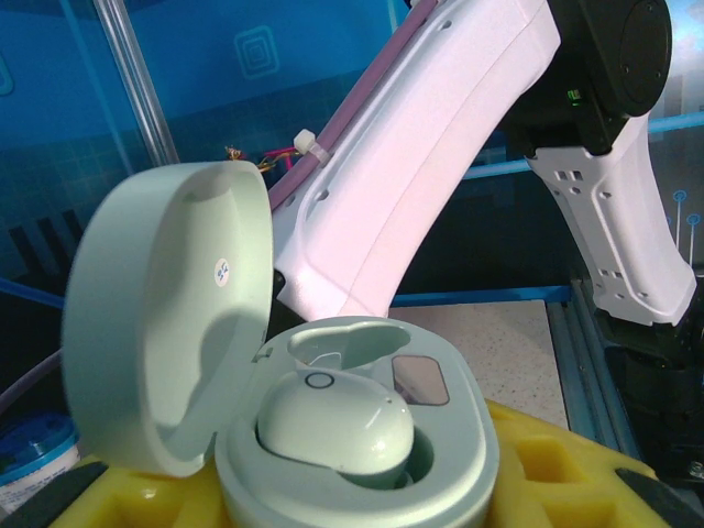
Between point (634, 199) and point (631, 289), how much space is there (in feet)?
0.30

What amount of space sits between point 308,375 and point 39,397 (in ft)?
2.44

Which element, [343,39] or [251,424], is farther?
[343,39]

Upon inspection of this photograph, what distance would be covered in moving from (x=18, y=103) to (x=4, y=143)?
6.9cm

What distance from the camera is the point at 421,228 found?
6.92 inches

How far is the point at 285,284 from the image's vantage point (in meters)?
0.14

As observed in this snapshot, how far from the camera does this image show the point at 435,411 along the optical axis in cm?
6.5

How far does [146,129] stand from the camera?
83.5 cm

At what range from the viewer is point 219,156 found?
2.776 feet

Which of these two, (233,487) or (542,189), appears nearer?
(233,487)

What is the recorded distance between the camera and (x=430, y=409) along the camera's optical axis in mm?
65

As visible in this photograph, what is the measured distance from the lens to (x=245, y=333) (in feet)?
0.28

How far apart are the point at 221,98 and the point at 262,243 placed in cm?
80.5

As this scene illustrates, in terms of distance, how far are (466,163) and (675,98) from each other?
0.59 metres

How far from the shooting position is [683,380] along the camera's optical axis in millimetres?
384

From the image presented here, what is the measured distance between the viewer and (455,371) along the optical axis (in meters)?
0.08

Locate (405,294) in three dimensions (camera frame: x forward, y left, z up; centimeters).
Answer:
(83.4, -10.4, -6.0)

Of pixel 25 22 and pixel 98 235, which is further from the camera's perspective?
pixel 25 22

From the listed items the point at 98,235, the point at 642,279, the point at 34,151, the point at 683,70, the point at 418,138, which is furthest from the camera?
the point at 34,151

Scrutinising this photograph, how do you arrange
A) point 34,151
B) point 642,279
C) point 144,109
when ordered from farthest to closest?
point 144,109 → point 34,151 → point 642,279

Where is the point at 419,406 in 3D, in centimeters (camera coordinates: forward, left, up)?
(6.6, -1.0, -2.2)

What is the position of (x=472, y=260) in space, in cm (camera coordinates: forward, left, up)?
(76.4, -21.5, 0.6)

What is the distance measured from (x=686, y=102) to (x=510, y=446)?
71.7cm
